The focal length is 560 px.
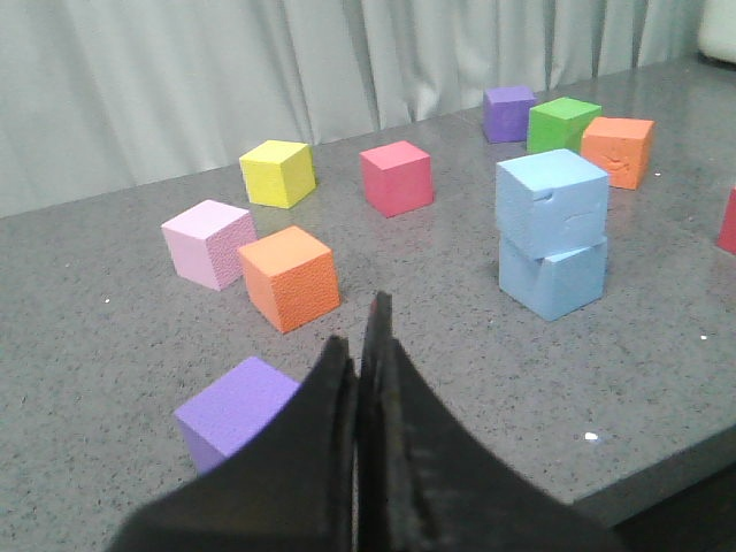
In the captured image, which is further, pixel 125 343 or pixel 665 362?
pixel 125 343

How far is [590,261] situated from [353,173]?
14.81 inches

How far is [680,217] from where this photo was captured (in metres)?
0.573

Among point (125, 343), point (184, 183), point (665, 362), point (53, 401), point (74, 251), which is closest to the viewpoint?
point (665, 362)

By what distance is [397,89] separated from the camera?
859 mm

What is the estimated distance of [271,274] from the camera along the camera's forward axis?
44.7 cm

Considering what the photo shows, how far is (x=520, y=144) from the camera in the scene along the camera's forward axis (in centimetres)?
77.7

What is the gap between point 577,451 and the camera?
35.3 centimetres

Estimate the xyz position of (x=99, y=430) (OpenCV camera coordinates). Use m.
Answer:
(-0.193, 0.129, 0.407)

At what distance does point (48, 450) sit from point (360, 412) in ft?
1.223

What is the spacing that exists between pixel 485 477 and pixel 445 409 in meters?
0.020

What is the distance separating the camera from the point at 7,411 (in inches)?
17.05

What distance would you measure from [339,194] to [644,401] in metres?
0.421

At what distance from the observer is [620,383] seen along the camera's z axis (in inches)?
15.59

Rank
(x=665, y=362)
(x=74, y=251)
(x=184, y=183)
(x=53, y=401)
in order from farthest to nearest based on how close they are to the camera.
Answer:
(x=184, y=183), (x=74, y=251), (x=53, y=401), (x=665, y=362)

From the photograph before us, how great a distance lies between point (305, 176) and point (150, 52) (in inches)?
10.03

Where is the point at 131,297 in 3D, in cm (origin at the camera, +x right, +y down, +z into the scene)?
(-23.0, 4.5, 54.9)

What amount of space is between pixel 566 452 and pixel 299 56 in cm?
61.8

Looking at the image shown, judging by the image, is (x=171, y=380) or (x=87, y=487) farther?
(x=171, y=380)

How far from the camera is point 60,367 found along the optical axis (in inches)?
18.55

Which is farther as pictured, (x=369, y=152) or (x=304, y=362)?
(x=369, y=152)

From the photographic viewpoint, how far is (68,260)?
62.3cm

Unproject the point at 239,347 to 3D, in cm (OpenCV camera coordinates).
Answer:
(-10.7, 8.1, 46.8)
